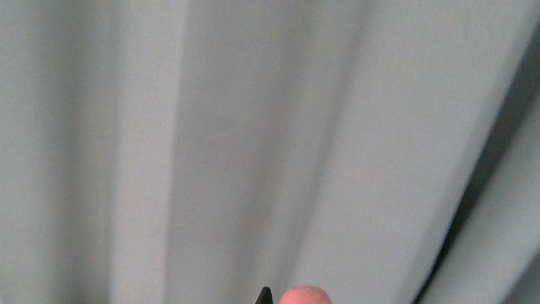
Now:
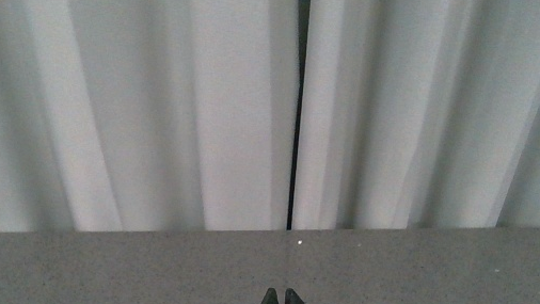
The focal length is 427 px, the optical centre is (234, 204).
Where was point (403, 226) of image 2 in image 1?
out of view
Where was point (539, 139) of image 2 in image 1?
out of view
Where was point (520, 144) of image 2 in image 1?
out of view
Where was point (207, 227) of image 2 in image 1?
out of view
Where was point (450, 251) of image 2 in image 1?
out of view
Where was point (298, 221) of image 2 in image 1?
out of view
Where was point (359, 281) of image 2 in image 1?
out of view
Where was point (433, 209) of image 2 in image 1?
out of view
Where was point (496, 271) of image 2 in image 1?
out of view
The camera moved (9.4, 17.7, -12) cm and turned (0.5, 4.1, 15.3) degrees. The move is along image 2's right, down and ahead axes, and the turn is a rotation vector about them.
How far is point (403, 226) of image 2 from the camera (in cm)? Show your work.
In image 1: out of view, so can't triangulate
Depth ~ 62.4 cm
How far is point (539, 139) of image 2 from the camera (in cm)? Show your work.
In image 1: out of view, so can't triangulate
Depth ~ 58.4 cm
